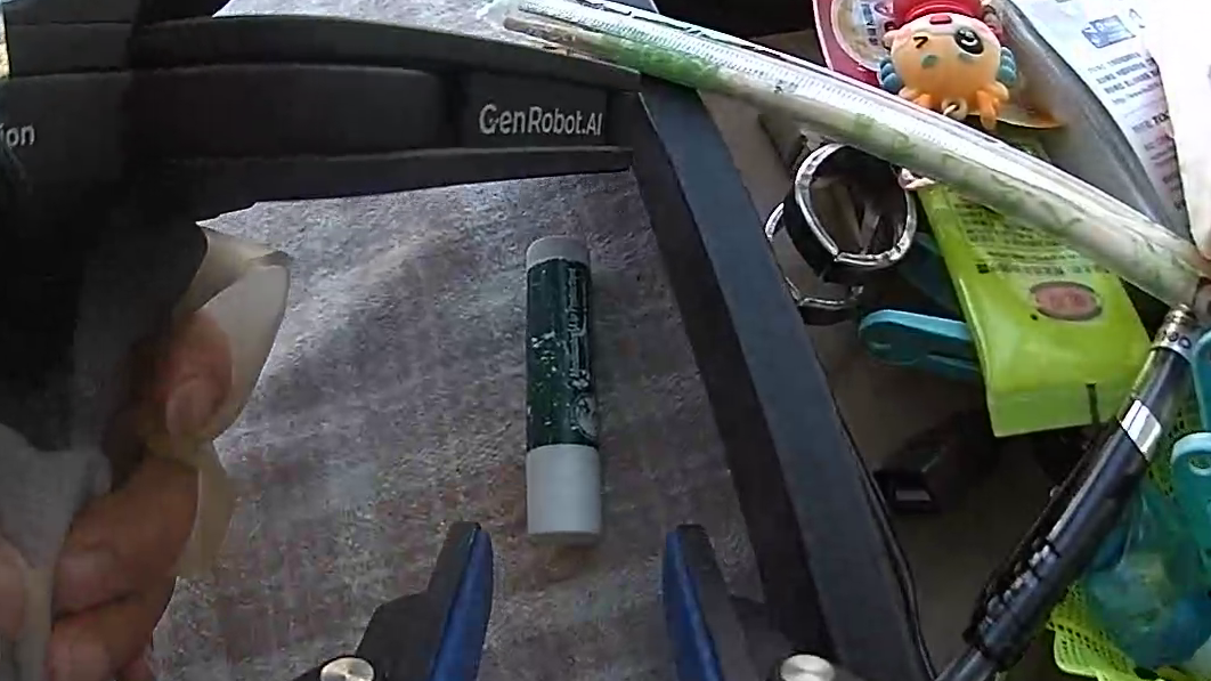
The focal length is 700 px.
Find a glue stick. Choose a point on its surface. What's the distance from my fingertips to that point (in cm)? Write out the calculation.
Where the fingertips would meet: at (582, 552), depth ~ 12.9 cm
Glue stick: at (563, 388), depth ~ 14.5 cm
Ahead = object depth - fingertip depth = 14.5 - 12.9 = 1.6 cm
Right of the fingertips ~ -0.4 cm
Down from the fingertips ~ -3.0 cm
Total distance = sqrt(ahead**2 + right**2 + down**2) = sqrt(1.6**2 + (-0.4)**2 + (-3.0)**2) = 3.4 cm
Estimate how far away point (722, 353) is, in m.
0.123
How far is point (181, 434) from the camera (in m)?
0.099
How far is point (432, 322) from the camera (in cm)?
17.4
